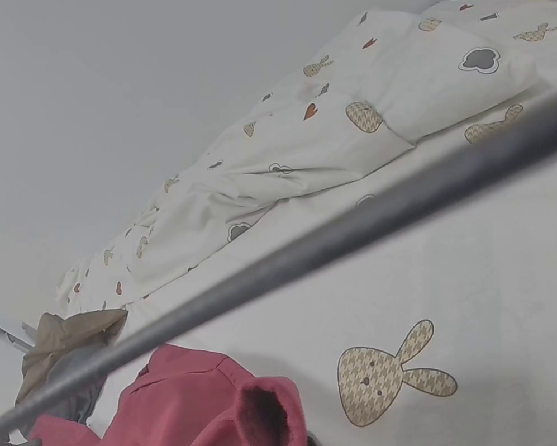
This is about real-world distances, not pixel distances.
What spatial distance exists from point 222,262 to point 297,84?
523mm

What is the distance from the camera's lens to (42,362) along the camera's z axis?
51.8 centimetres

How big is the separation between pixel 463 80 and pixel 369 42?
0.379 meters

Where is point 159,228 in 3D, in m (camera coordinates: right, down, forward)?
(-0.251, 0.006, 0.595)

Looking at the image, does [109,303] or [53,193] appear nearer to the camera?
[109,303]

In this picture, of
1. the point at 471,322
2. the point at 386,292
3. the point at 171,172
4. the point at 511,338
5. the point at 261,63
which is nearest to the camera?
the point at 511,338

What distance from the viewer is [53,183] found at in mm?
1025

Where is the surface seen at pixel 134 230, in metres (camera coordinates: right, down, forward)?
(-0.425, 0.010, 0.817)

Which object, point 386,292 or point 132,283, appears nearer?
point 386,292

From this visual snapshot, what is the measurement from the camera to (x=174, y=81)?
33.38 inches

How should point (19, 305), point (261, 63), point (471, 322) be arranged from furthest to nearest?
point (19, 305) → point (261, 63) → point (471, 322)

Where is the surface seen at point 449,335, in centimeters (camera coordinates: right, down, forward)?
(11.2, 6.8, 16.0)

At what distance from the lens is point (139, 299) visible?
0.666 m

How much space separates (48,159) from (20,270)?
79.0cm

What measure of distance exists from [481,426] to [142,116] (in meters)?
1.070

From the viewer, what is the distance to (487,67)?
0.245 metres

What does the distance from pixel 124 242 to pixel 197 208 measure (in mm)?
487

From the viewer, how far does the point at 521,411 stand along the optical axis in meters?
0.101

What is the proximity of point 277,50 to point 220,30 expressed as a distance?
0.170 m

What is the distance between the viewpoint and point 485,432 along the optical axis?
0.105 metres

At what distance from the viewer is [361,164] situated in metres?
0.334

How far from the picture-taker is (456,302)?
6.77 inches

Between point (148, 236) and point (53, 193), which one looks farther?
point (53, 193)
